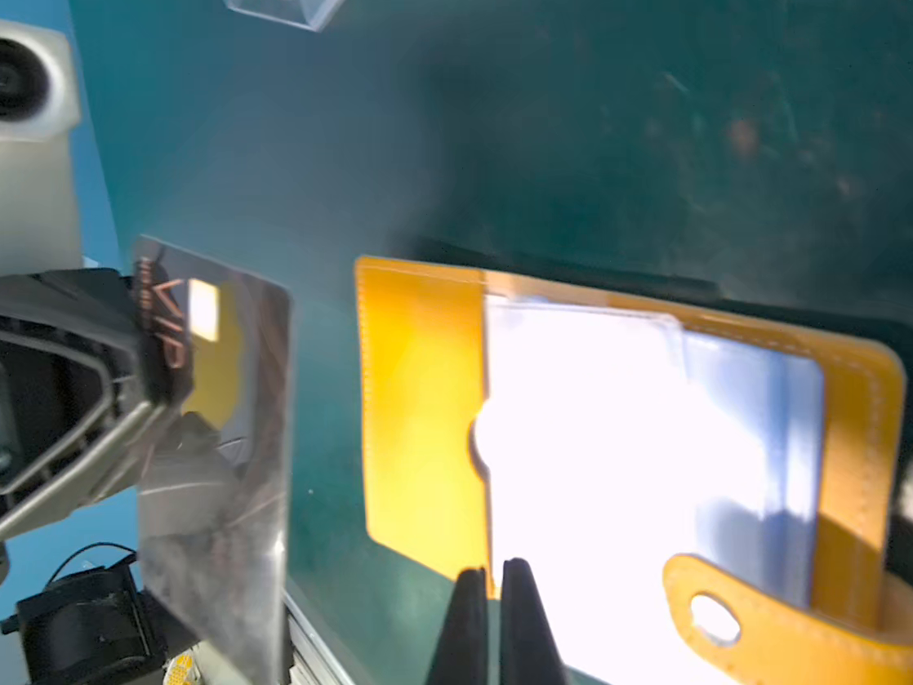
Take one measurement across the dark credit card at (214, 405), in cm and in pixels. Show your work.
Physical size: about 8.7 cm
Opposite edges: (214, 646), (215, 263)
Size in the image = sqrt((215 - 214)^2 + (646 - 263)^2) = 383 px
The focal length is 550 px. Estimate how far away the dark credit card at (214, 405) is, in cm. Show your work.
Distance = focal length * physical size / size in the image = 550 * 8.7 / 383 = 12.5 cm
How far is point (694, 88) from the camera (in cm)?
11.1
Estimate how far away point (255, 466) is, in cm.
11.4
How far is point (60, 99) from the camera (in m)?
0.159
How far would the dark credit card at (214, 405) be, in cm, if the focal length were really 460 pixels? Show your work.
Distance = focal length * physical size / size in the image = 460 * 8.7 / 383 = 10.4 cm
